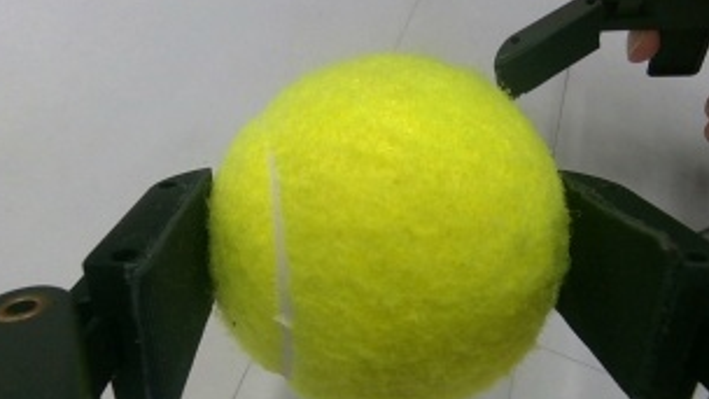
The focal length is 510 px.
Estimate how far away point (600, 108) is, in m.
0.279
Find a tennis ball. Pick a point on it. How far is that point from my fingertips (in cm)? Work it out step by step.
Where the fingertips would meet: pixel (372, 227), depth ~ 10.8 cm
Tennis ball: pixel (388, 222), depth ~ 7.9 cm
Forward = object depth - fingertip depth = 7.9 - 10.8 = -2.9 cm
Right of the fingertips ~ 0.1 cm
Down from the fingertips ~ 0.0 cm
Straight-line distance = sqrt(forward**2 + right**2 + down**2) = sqrt((-2.9)**2 + 0.1**2 + 0.0**2) = 2.9 cm
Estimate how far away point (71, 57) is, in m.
0.229
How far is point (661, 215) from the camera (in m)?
0.085
